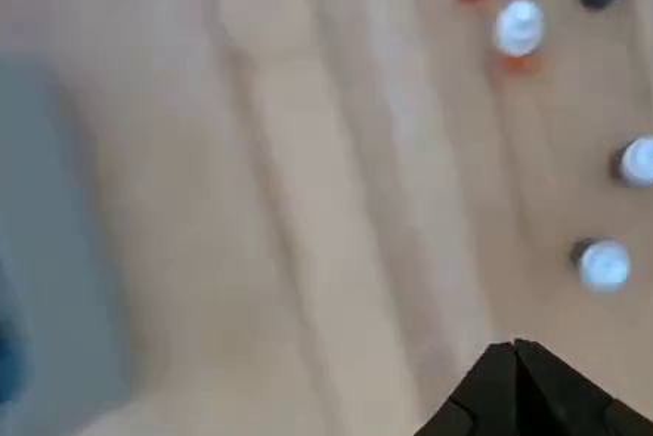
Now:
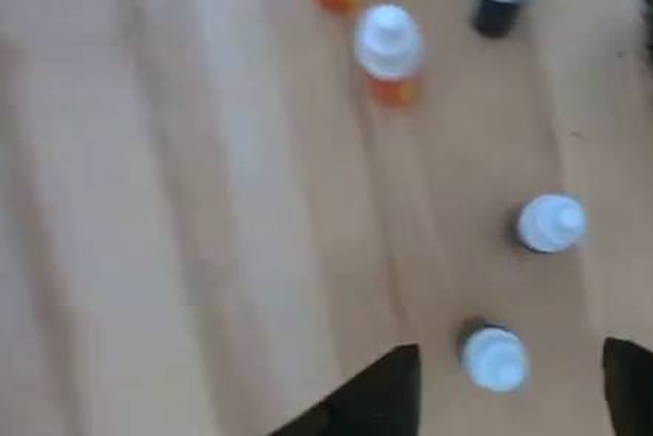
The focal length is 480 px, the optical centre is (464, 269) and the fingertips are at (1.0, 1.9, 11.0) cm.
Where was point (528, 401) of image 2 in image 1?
[631, 296]
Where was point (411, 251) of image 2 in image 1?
[534, 189]
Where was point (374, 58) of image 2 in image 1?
[510, 41]
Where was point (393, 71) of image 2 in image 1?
[524, 48]
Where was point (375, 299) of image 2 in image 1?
[508, 228]
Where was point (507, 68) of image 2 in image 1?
[611, 34]
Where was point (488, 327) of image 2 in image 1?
[598, 240]
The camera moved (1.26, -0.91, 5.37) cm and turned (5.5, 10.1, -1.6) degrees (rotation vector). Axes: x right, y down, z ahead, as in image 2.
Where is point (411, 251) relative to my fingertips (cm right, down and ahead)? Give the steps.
Match in image 1: (534, 189)
Lens distortion: small
Without the rotation = (534, 189) rotated by (-5.5, -10.1, 1.6) degrees = (450, 237)
Disparity in x = 450 - 411 = 39 px
Pixels from centre = 450 - 464 = -14 px
Depth = (focal length × move right - pixels from centre × move ahead) / disparity = (480 × 1.26 - (-14) × 5.37) / 39 = (604.8 - (-75.18)) / 39 = 679.98 / 39 = 17.4 cm
Right of the camera = (x - centre x) × depth / focal length = (411 - 464) × 17.4 / 480 = -1.9 cm
Down from the camera = (y - centre y) × depth / focal length = (251 - 269) × 17.4 / 480 = -0.7 cm
From the fingertips = (right, down, depth) - fingertips = (-1.9, -0.7, 17.4) - (1.0, 1.9, 11.0) = (-2.9, -2.6, 6.4) cm
Between the fingers? no
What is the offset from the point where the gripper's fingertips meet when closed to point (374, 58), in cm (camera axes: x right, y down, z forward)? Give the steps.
Match in image 1: (510, 41)
Lens distortion: small
Without the rotation = (510, 41) rotated by (-5.5, -10.1, 1.6) degrees = (430, 96)
Disparity in x = 430 - 374 = 56 px
Pixels from centre = 430 - 464 = -34 px
Depth = (focal length × move right - pixels from centre × move ahead) / disparity = (480 × 1.26 - (-34) × 5.37) / 56 = (604.8 - (-182.58)) / 56 = 787.38 / 56 = 14.1 cm
Right of the camera = (x - centre x) × depth / focal length = (374 - 464) × 14.1 / 480 = -2.6 cm
Down from the camera = (y - centre y) × depth / focal length = (58 - 269) × 14.1 / 480 = -6.2 cm
From the fingertips = (right, down, depth) - fingertips = (-2.6, -6.2, 14.1) - (1.0, 1.9, 11.0) = (-3.6, -8.1, 3.1) cm
Between the fingers? no
